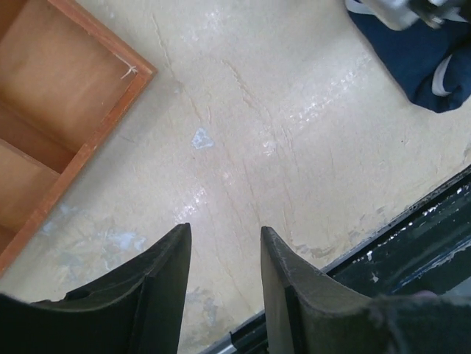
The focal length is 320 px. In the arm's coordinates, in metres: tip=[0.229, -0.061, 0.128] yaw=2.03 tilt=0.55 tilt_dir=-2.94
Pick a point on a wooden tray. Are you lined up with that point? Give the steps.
Wooden tray: pixel (36, 79)
Spot straight below the gripper: (208, 163)
Gap right in the picture ≈ -0.119 m
Gap up in the picture ≈ 0.067 m
Picture right, in the arm's axes = (cos(yaw), sin(yaw)) = (cos(2.03), sin(2.03)) = (-0.443, 0.896)
Picture up, in the arm's axes = (-sin(yaw), cos(yaw)) = (-0.896, -0.443)
Move = gap right × picture right + gap up × picture up = -0.119 × (-0.443, 0.896) + 0.067 × (-0.896, -0.443) = (-0.007, -0.136) m
Goal = tip + move = (0.229, -0.061) + (-0.007, -0.136) = (0.222, -0.197) m
Length of the move = √((-0.007)² + (-0.136)²) = 0.136 m
Lined up (within 0.02 m)? 0.136 ≥ 0.02, so no
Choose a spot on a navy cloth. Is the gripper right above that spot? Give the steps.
Navy cloth: pixel (435, 59)
Spot straight below the gripper: (208, 163)
Gap right in the picture ≈ 0.181 m
Gap up in the picture ≈ 0.084 m
Picture right, in the arm's axes = (cos(yaw), sin(yaw)) = (cos(2.03), sin(2.03)) = (-0.443, 0.896)
Picture up, in the arm's axes = (-sin(yaw), cos(yaw)) = (-0.896, -0.443)
Move = gap right × picture right + gap up × picture up = 0.181 × (-0.443, 0.896) + 0.084 × (-0.896, -0.443) = (-0.155, 0.125) m
Goal = tip + move = (0.229, -0.061) + (-0.155, 0.125) = (0.074, 0.064) m
Length of the move = √((-0.155)² + 0.125²) = 0.199 m
Lined up (within 0.02 m)? 0.199 ≥ 0.02, so no
